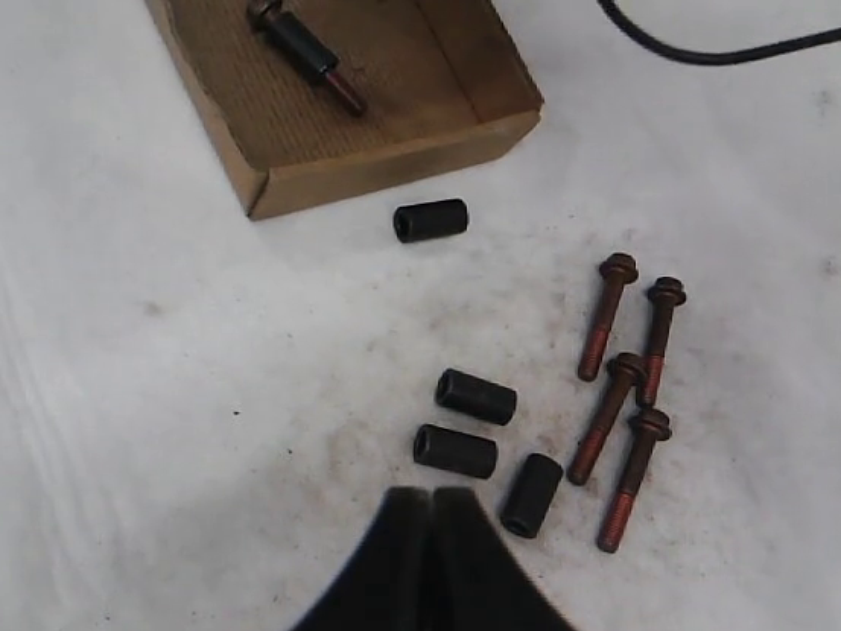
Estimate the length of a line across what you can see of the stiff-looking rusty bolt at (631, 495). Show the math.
Real size ≈ 6.9 cm
Edge pixels: (618, 547), (655, 409)
Size in pixels = √((655 - 618)² + (547 - 409)²) = 143 px
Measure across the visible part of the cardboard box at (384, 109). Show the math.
Real size ≈ 16.7 cm
Edge pixels: (198, 109), (539, 109)
Size in pixels = 539 - 198 = 341 px
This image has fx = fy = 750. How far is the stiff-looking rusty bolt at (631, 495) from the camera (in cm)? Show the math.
Distance = focal length · real size / size in pixels = 750 · 6.9 / 143 = 36.2 cm
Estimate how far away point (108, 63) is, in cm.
34.0
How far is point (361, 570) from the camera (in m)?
0.089
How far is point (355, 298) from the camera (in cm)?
34.4
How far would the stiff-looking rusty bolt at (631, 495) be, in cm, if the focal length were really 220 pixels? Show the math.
Distance = focal length · real size / size in pixels = 220 · 6.9 / 143 = 10.6 cm
